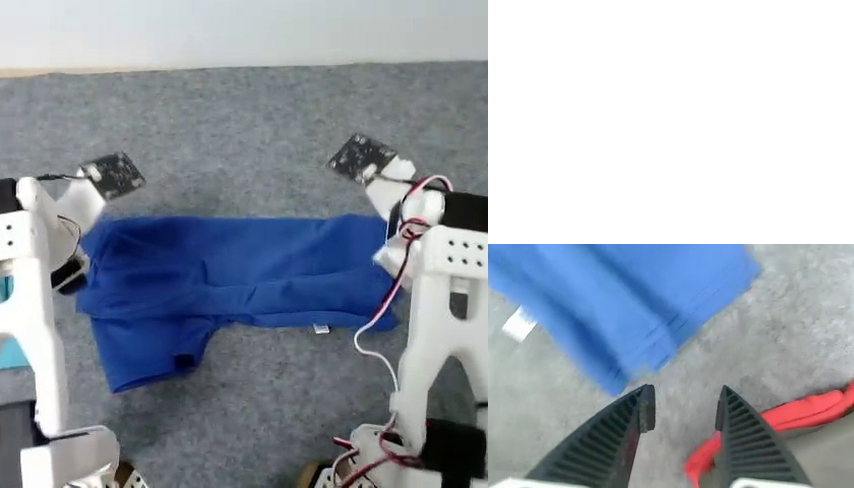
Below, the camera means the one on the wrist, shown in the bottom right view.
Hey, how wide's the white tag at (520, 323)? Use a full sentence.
From the image, the width of the white tag at (520, 323) is estimated at 1.9 centimetres.

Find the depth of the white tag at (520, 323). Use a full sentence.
Looking through the camera, the white tag at (520, 323) is about 19.6 centimetres away.

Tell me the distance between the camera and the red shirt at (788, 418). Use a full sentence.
The red shirt at (788, 418) has a depth from the camera of 24.8 centimetres.

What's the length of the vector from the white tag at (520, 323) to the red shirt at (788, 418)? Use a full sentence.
As the crow flies, the white tag at (520, 323) to the red shirt at (788, 418) is 21.6 centimetres.

